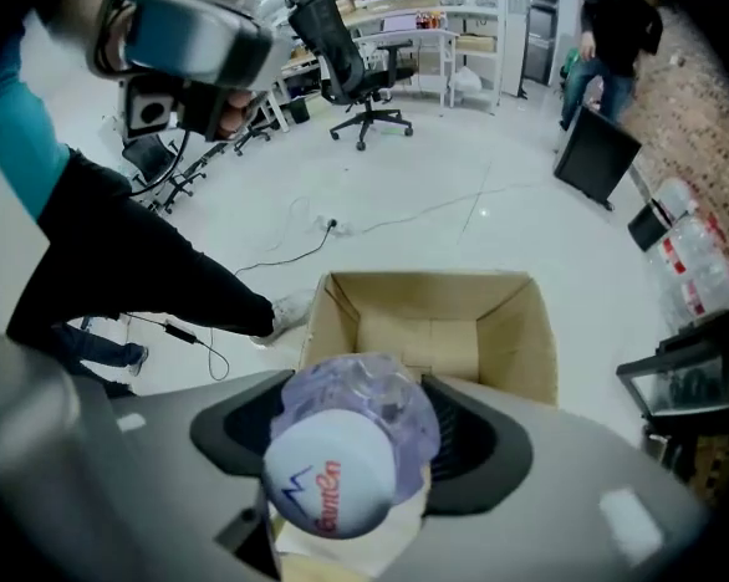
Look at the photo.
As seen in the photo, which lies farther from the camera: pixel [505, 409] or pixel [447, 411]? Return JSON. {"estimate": "pixel [447, 411]"}
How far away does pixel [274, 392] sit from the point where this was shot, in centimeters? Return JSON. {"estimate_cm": 8.2}
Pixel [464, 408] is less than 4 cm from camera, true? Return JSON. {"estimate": false}
